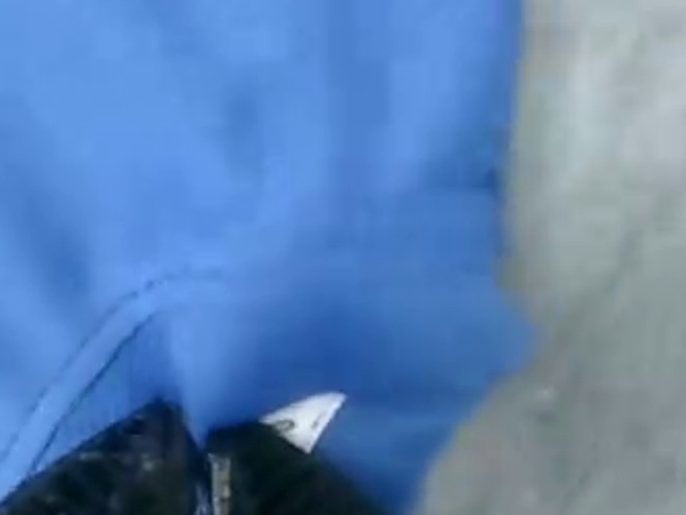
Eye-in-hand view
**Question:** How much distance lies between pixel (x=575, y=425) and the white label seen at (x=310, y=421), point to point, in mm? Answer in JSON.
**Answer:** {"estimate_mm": 32}

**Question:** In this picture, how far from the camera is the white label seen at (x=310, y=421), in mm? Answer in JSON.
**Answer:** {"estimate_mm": 112}

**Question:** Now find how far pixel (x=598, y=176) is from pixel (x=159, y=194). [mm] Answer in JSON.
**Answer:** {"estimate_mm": 46}

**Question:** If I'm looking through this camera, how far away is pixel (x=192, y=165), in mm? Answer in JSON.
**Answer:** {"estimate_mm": 99}

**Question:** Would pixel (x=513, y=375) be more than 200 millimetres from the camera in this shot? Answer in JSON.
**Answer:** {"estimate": false}

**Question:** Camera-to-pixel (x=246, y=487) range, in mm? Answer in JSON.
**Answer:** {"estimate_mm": 106}

